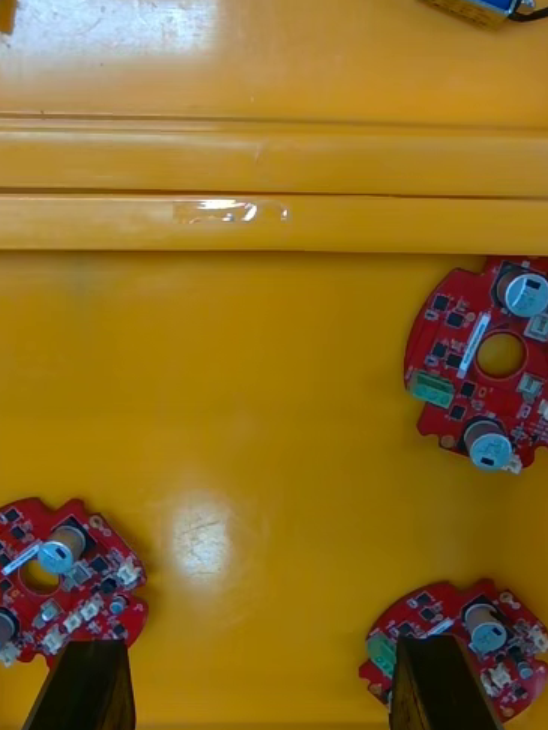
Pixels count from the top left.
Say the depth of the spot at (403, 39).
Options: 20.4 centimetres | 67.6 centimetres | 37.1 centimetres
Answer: 20.4 centimetres
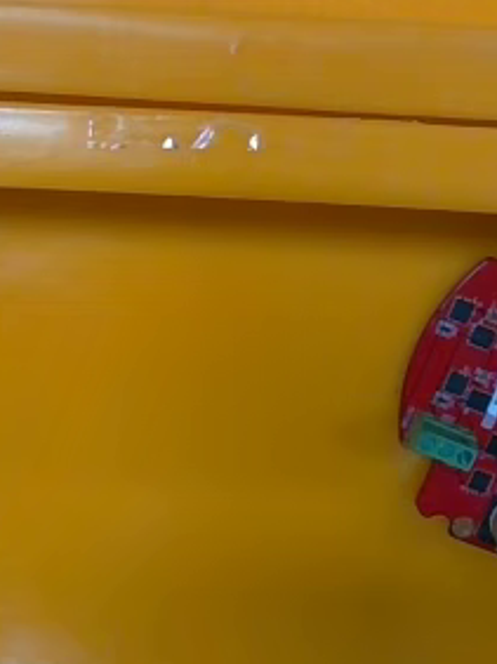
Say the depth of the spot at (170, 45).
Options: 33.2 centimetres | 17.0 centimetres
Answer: 17.0 centimetres
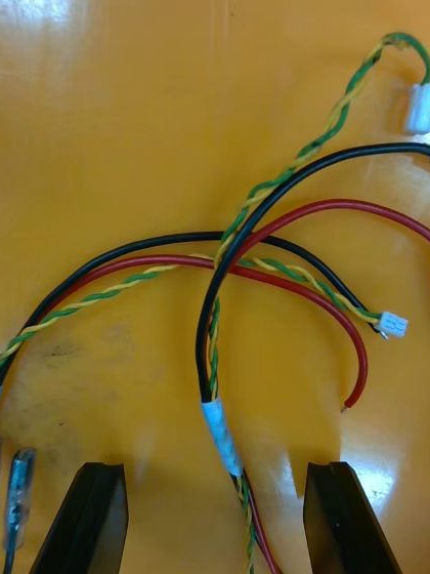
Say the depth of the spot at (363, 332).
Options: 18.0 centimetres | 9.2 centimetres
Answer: 9.2 centimetres
